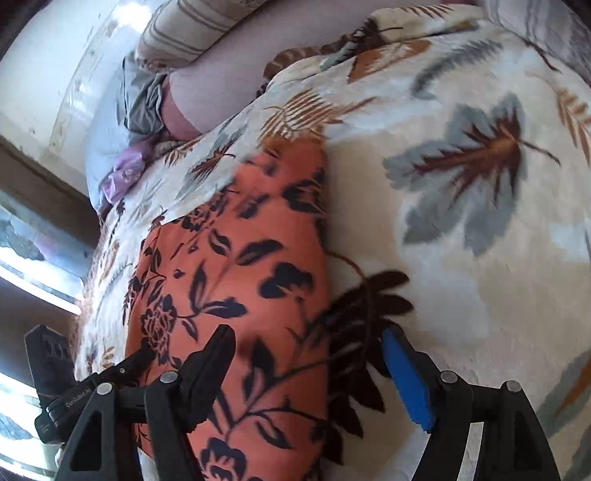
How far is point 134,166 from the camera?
526 millimetres

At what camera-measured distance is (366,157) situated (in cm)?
19.7

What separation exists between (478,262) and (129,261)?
1.753ft

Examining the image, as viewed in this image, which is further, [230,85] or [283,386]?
[230,85]

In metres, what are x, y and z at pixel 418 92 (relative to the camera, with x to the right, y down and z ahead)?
(0.126, -0.160, 0.200)

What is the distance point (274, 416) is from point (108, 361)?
40.5 centimetres

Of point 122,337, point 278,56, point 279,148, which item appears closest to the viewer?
point 279,148

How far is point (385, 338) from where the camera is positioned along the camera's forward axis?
4.01 inches

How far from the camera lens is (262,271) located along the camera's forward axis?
139 millimetres

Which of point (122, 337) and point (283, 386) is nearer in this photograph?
point (283, 386)

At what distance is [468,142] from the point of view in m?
0.146

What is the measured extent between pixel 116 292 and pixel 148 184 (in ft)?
0.967

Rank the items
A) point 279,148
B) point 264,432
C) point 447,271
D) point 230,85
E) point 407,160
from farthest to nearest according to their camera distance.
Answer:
point 230,85 → point 279,148 → point 407,160 → point 447,271 → point 264,432

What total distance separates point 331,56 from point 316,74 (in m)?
0.047

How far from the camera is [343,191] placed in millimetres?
194

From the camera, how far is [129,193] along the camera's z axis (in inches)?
23.23

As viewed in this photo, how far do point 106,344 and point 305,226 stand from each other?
0.461 m

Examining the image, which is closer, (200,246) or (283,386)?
(283,386)

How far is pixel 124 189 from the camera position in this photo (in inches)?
21.90

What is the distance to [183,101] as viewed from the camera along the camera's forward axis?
47.0 centimetres

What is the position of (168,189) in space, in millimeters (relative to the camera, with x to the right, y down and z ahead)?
(-263, -111, 453)

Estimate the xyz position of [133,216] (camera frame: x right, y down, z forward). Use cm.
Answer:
(-42.2, -7.0, 53.3)

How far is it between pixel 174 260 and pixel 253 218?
10.0 centimetres
